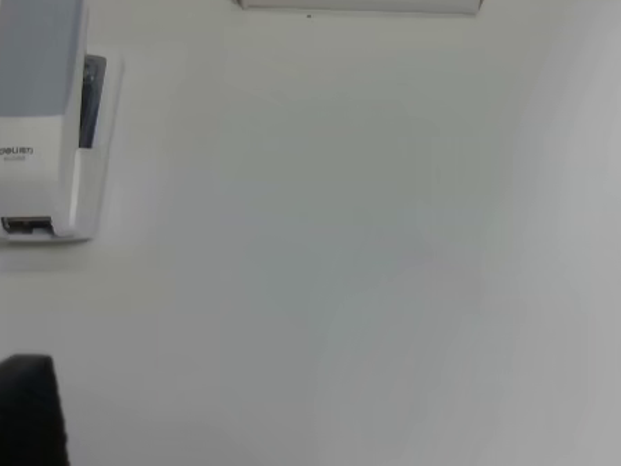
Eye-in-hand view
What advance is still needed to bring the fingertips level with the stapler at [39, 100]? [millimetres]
290 mm.
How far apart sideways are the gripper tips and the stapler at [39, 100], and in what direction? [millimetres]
Left 162 mm.
